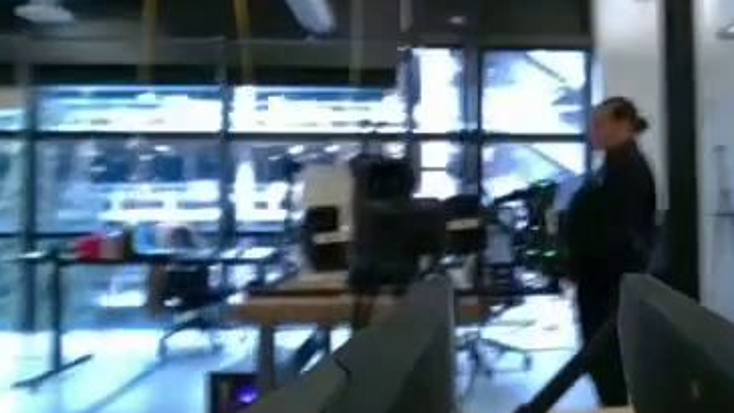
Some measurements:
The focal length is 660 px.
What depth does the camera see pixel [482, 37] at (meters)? 4.272 meters
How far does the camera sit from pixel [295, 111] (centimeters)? 440.9 centimeters
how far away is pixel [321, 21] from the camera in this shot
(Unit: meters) 4.336 meters
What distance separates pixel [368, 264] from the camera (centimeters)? 62.1 centimeters
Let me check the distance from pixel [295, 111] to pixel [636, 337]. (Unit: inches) 172.9 inches
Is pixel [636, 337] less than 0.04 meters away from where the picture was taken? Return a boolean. false
